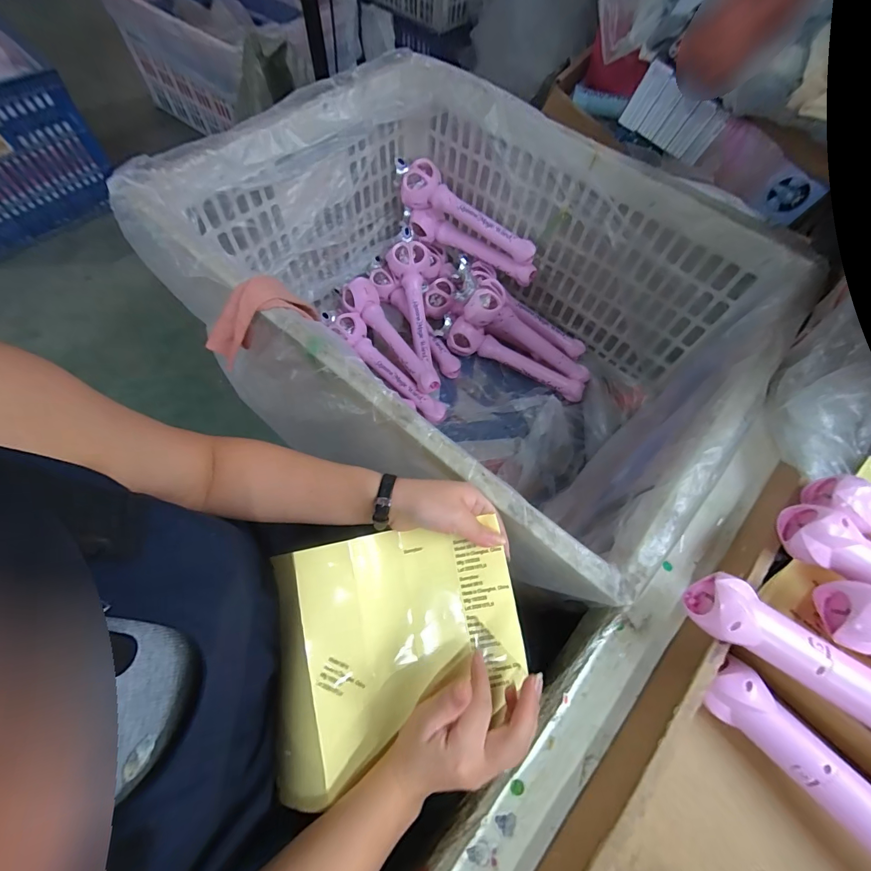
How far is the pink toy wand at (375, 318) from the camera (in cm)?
89.5
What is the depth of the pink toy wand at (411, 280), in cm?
90.3
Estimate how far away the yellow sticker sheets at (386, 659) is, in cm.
36.1
